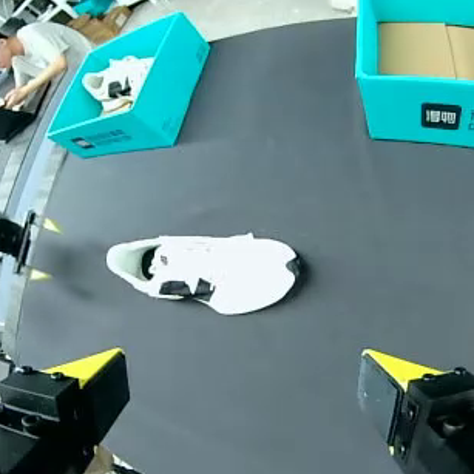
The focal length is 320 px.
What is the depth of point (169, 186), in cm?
62.9
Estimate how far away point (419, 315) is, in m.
0.370
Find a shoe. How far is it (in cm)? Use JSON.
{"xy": [209, 272], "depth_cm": 48.2}
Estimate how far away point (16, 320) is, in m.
0.802
